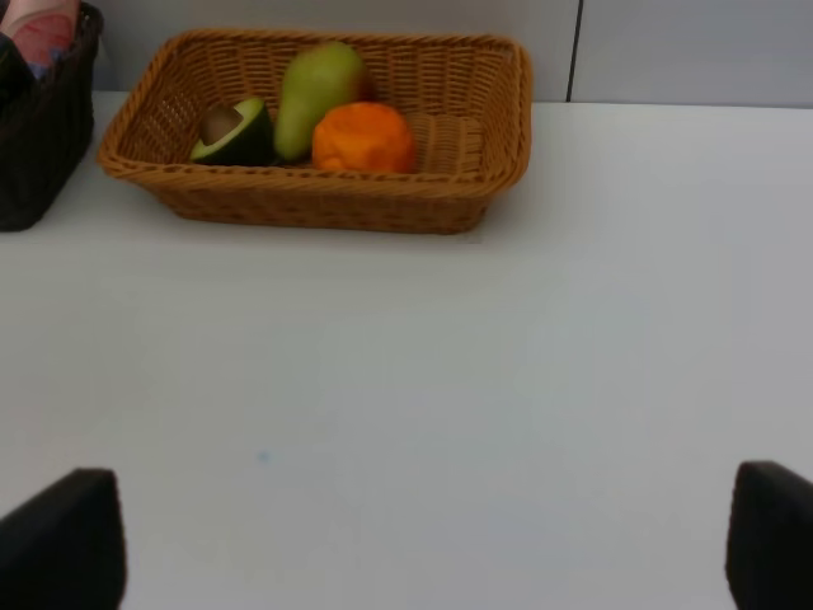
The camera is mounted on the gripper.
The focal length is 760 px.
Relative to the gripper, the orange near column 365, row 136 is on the left.
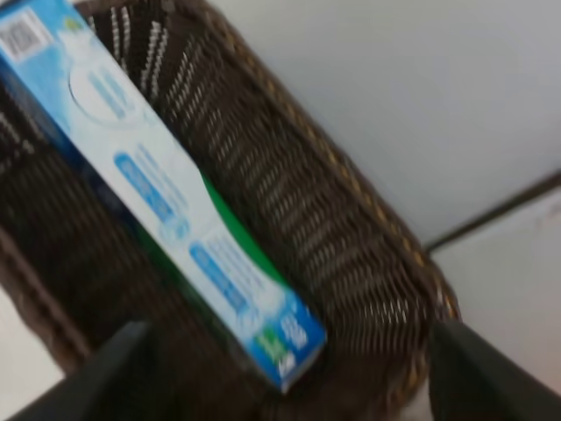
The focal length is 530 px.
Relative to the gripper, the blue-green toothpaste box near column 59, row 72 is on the left.
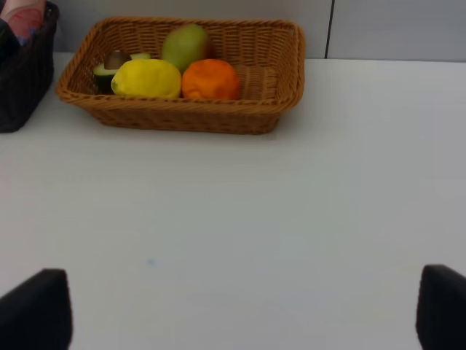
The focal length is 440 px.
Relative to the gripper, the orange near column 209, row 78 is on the left.
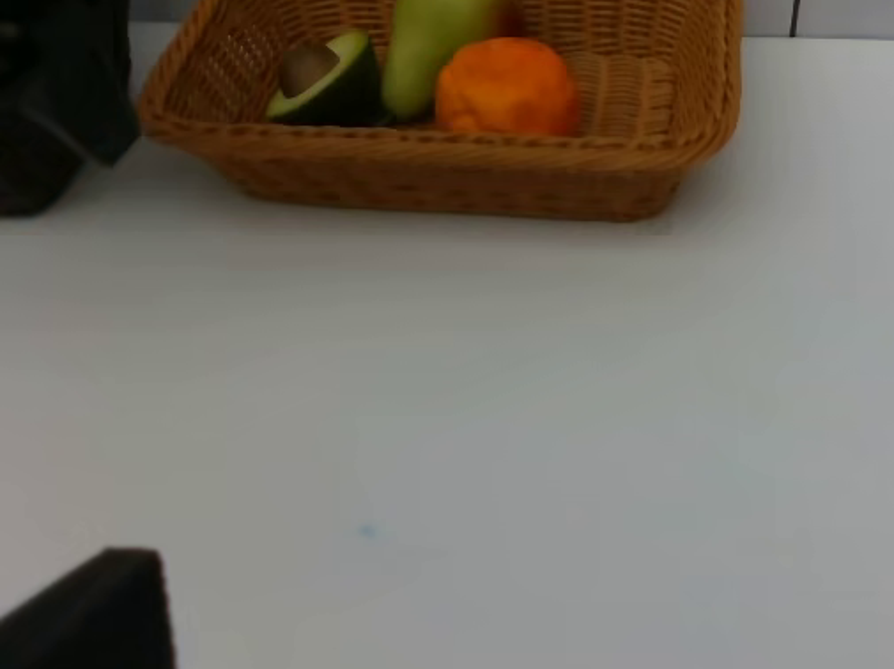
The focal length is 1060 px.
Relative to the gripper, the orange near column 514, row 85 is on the left.
